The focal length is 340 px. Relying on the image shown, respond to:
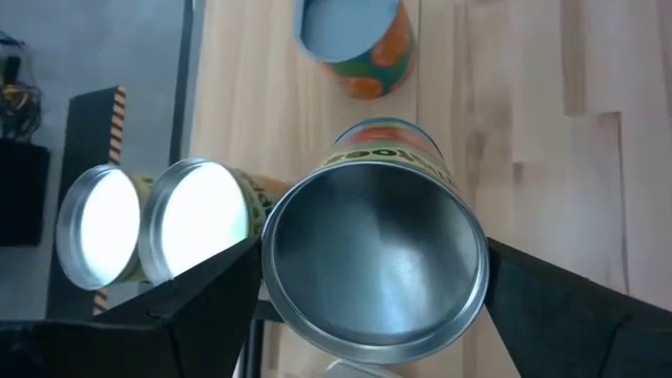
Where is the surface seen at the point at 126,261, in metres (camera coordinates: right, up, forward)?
(-0.109, -0.036, 0.174)

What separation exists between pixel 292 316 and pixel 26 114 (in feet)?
9.22

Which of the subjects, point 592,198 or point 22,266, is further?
point 22,266

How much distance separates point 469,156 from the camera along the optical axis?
34.7 cm

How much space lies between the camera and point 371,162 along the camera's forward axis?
3.69 inches

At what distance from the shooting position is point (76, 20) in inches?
79.85

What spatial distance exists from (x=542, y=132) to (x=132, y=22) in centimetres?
217.1

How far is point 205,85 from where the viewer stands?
29.8 centimetres

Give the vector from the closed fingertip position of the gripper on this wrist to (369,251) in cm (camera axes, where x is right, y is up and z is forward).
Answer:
(0.0, 0.0, 0.3)

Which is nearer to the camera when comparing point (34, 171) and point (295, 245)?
point (295, 245)

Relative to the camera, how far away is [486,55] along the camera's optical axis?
13.87 inches

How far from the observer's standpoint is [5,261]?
200.6cm

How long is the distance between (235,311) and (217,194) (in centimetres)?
8.5

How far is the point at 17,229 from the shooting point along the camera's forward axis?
181.8 cm

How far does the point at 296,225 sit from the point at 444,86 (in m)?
0.31

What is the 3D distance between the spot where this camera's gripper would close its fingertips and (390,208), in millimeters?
15

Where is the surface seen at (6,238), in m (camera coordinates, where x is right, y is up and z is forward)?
(-1.756, -0.247, 1.781)

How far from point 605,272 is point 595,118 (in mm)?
139

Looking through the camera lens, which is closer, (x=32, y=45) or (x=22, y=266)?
(x=22, y=266)

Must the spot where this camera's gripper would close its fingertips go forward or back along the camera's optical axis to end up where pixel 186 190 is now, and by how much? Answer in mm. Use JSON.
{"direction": "forward", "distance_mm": 57}

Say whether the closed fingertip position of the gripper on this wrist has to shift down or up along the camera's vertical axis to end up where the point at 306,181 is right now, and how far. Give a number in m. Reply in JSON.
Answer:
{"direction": "up", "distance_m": 0.022}

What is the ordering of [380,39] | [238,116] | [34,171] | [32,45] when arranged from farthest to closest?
[32,45] → [34,171] → [238,116] → [380,39]

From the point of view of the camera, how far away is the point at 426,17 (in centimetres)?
38.2

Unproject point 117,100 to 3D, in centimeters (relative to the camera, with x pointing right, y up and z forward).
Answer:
(-118.3, 49.1, 179.6)

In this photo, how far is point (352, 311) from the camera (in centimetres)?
11.4

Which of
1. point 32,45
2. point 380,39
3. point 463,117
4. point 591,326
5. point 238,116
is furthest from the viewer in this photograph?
point 32,45

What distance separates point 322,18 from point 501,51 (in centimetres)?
23.9
